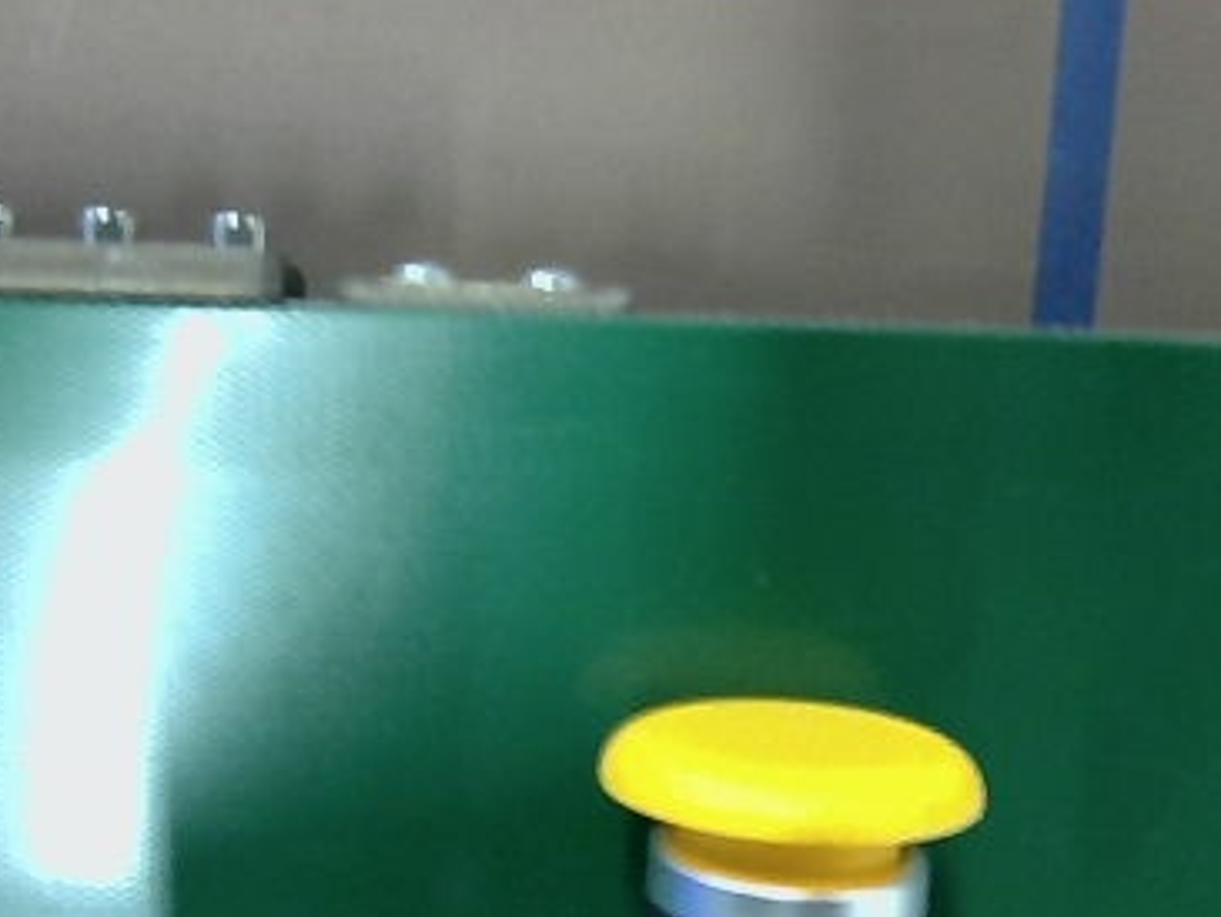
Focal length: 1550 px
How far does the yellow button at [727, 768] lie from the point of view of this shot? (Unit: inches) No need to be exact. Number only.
7
